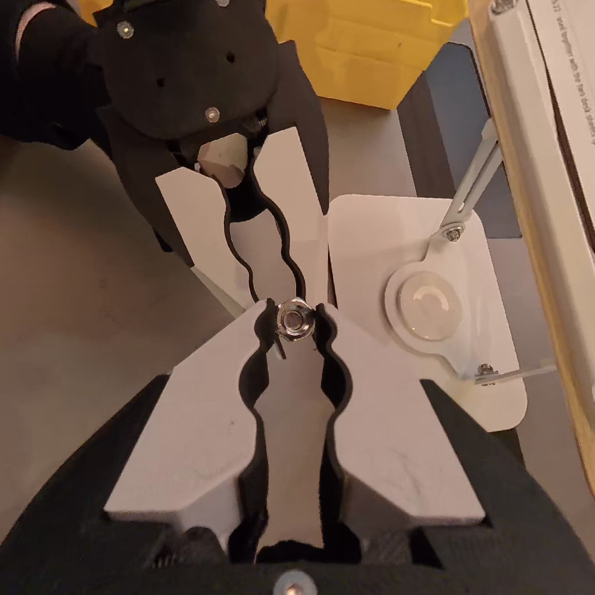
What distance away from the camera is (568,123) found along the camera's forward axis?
17.7 centimetres

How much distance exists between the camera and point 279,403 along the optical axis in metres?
0.274

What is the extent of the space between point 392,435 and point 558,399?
350 mm

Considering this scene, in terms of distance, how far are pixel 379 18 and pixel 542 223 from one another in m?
0.242

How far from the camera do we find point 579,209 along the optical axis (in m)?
0.167

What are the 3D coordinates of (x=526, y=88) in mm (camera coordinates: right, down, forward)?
(100, -90, 176)

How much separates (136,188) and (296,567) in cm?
16.1

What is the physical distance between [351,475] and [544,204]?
15.0cm

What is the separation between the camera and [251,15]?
164 millimetres

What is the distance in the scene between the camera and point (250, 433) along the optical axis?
0.075 metres

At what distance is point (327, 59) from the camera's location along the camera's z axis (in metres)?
0.354

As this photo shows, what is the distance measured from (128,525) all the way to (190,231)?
0.437 feet

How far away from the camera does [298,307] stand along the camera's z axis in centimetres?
15.1

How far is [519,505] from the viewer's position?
6.1 cm

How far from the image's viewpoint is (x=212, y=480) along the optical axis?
6.5 cm

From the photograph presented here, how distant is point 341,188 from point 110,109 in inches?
9.17

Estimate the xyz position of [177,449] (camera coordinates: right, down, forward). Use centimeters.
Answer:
(-2.5, 3.2, 7.1)

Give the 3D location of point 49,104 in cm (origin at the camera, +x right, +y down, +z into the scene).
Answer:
(-14.9, -11.3, 23.5)
